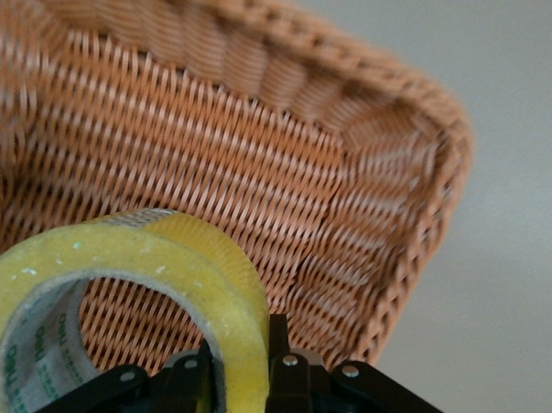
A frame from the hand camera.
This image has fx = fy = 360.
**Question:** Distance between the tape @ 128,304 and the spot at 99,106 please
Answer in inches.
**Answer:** 4.6 in

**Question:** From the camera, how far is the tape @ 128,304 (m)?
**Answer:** 0.214 m

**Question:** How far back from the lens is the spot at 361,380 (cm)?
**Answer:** 10.5 cm

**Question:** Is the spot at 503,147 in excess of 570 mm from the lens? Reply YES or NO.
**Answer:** NO

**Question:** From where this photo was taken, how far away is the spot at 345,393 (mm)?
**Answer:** 104 mm

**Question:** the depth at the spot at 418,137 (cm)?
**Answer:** 17.2 cm

